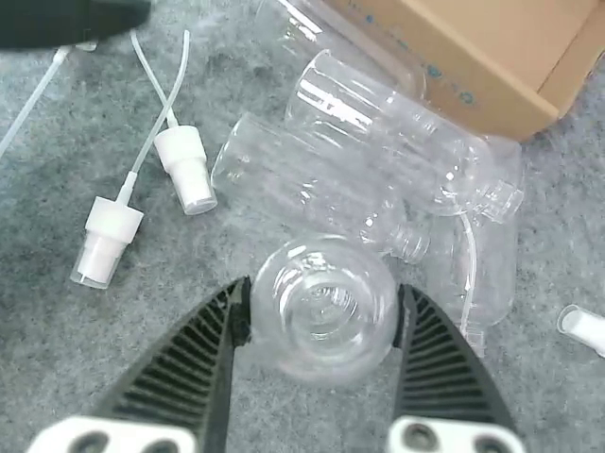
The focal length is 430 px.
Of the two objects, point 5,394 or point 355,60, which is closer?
point 5,394

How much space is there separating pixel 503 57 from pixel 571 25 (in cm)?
6.0

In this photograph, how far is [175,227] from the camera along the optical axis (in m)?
0.225

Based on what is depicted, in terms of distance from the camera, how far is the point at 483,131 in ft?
0.800

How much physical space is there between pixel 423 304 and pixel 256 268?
0.119 meters

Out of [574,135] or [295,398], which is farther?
[574,135]

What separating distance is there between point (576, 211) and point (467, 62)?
0.392 ft

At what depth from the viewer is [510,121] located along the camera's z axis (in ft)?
0.738

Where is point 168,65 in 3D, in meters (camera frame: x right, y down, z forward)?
(-0.081, -0.092, 0.242)

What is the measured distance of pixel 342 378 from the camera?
132 millimetres

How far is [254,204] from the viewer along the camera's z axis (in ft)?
0.763

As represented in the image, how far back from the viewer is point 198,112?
0.783 feet

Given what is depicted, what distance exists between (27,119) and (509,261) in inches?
10.88

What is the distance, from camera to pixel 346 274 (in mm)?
133

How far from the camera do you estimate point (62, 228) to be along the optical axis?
0.217m

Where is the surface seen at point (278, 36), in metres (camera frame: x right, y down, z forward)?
(-0.020, -0.114, 0.254)

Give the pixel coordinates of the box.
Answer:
[492, 57]
